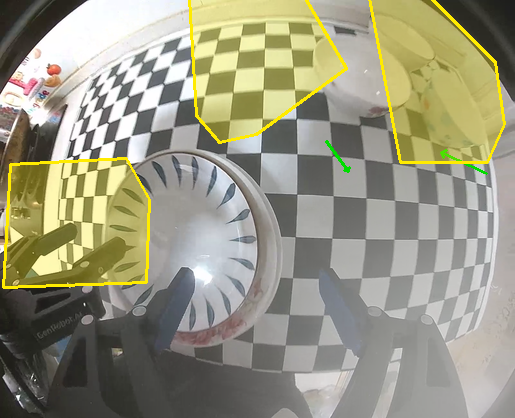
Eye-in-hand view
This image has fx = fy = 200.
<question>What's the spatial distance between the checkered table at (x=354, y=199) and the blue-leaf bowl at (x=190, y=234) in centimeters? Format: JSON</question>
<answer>{"answer_cm": 20.0}</answer>
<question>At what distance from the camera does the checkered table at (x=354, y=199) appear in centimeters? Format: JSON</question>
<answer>{"answer_cm": 22.1}</answer>
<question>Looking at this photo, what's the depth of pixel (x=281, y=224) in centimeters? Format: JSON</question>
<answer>{"answer_cm": 23.0}</answer>
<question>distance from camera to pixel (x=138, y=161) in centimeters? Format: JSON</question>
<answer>{"answer_cm": 24.8}</answer>
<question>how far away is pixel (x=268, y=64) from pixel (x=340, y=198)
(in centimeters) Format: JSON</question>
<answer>{"answer_cm": 22.3}</answer>
